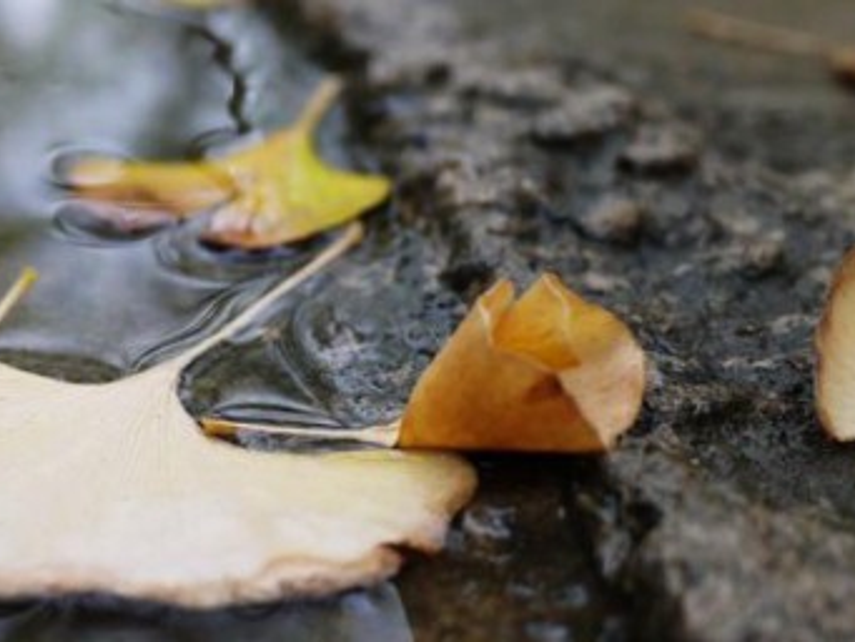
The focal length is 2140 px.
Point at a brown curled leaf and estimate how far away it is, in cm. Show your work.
Location: (530, 377)
Opposite edges: (409, 405), (640, 349)
Size in the image = √((640 - 409)² + (405 - 349)²) = 238 px
Real size ≈ 2.2 cm
Distance = focal length · real size / size in the image = 2140 · 2.2 / 238 = 19.8 cm
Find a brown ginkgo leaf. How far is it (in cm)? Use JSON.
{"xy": [81, 472], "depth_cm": 20.3}
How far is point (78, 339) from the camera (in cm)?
23.5
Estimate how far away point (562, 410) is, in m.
0.200
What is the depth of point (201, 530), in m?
0.196
